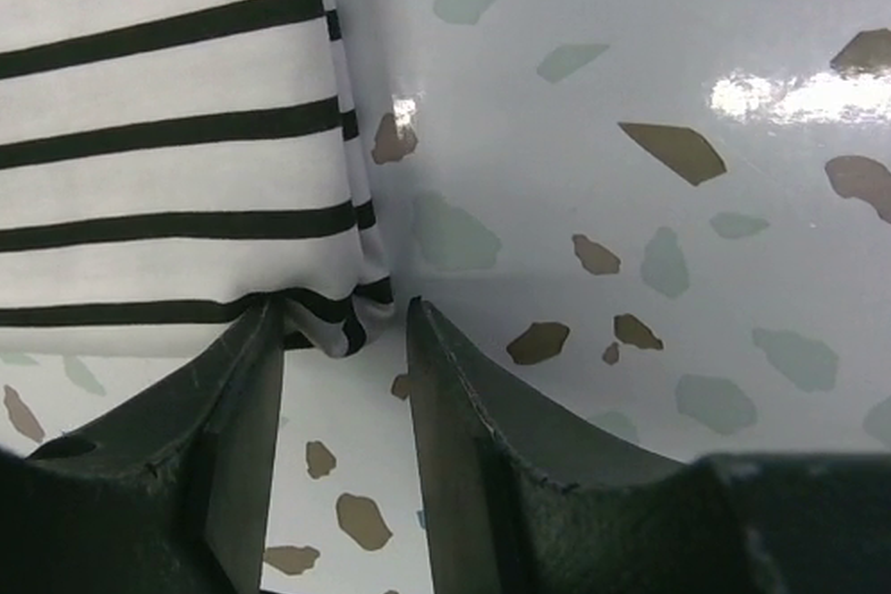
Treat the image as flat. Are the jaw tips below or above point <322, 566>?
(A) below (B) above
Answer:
B
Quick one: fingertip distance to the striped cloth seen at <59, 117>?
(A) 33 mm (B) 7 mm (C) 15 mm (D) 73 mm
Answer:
D
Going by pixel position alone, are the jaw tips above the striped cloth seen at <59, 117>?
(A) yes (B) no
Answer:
B
